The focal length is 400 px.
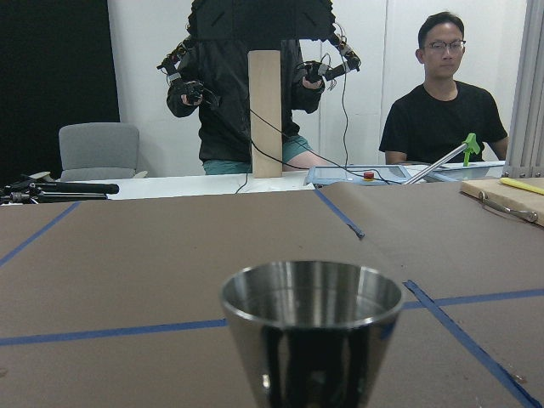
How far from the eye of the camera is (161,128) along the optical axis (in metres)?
2.433

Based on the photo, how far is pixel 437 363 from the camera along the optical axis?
0.256 meters

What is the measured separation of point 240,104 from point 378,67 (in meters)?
1.381

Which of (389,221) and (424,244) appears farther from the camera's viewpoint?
(389,221)

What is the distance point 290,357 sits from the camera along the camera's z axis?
167 millimetres

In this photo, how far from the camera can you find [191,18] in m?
1.178

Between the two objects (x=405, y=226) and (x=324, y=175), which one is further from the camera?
(x=324, y=175)

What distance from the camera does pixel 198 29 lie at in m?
1.167

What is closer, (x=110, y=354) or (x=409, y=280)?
(x=110, y=354)

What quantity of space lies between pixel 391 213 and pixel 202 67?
1252mm

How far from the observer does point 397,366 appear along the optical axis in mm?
255

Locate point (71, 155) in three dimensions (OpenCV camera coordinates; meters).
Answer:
(-1.114, -0.284, 2.192)

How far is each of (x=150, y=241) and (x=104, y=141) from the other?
1907 mm

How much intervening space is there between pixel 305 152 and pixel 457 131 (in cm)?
70.3

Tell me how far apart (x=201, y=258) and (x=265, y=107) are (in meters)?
0.906

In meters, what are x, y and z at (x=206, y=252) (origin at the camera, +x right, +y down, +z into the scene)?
(-0.075, 0.052, 0.445)

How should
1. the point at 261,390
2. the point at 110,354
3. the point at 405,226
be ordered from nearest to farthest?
the point at 261,390 < the point at 110,354 < the point at 405,226

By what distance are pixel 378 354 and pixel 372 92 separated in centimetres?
264.4

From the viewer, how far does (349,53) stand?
4.215ft

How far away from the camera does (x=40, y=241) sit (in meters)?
0.487

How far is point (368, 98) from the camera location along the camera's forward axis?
2626 millimetres

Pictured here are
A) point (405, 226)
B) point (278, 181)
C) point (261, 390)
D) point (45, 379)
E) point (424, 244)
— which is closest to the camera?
point (261, 390)

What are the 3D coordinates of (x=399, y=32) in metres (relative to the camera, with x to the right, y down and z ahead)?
(0.818, -1.115, 2.536)
